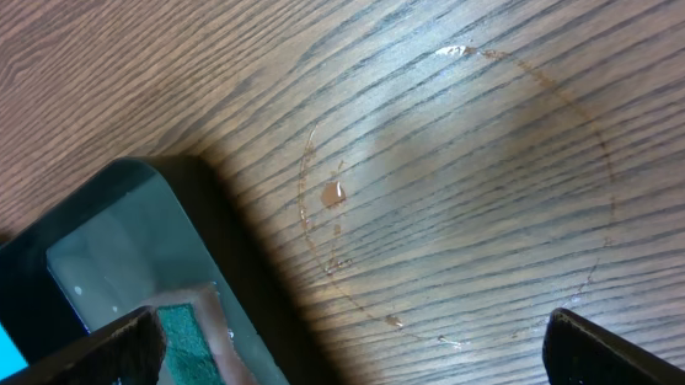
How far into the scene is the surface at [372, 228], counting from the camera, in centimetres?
21.3 cm
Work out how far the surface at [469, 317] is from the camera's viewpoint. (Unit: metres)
0.210 m
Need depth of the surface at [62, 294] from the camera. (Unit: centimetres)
30.1 cm
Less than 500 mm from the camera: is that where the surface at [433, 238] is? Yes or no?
yes
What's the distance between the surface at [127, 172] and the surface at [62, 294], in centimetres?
14.6 cm
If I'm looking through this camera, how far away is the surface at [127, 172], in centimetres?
22.5 cm
